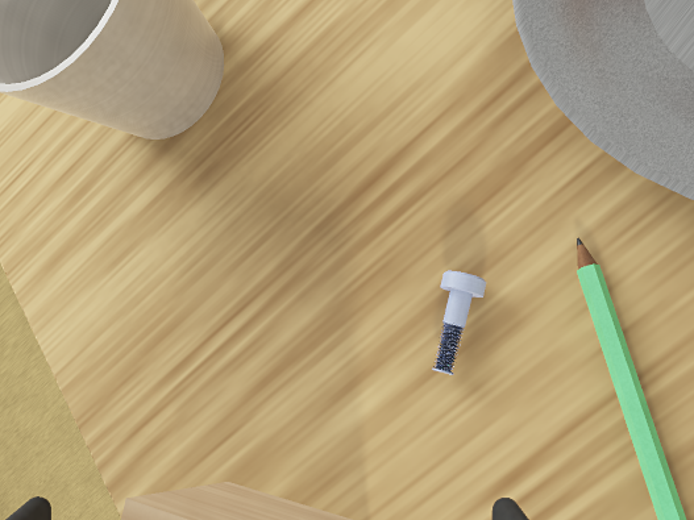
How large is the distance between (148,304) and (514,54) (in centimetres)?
18.5

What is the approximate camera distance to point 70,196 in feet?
1.073

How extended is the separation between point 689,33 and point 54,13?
0.846 ft

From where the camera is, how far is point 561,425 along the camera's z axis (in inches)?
8.74

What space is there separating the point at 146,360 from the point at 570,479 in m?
0.177

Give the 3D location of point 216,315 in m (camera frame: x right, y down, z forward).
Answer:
(-0.055, 0.023, 0.281)

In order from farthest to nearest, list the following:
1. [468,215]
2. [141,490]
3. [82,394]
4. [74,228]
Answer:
[74,228] → [82,394] → [141,490] → [468,215]

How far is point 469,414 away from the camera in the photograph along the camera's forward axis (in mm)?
234

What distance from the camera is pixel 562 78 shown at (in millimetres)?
226

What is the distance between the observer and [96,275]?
1.017ft

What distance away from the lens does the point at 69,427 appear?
1410 millimetres

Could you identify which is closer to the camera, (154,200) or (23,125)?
(154,200)

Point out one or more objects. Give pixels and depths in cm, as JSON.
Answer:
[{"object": "pencil", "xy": [639, 420], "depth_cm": 20.8}, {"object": "cup", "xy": [53, 12], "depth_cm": 29.5}, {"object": "bolt", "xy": [456, 313], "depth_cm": 23.1}]

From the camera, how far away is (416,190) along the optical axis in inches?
10.20

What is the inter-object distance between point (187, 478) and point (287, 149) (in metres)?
0.143

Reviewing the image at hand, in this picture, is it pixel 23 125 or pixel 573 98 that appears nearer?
pixel 573 98

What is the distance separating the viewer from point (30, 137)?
34.7 cm

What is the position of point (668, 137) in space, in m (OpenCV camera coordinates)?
(0.102, -0.039, 0.214)
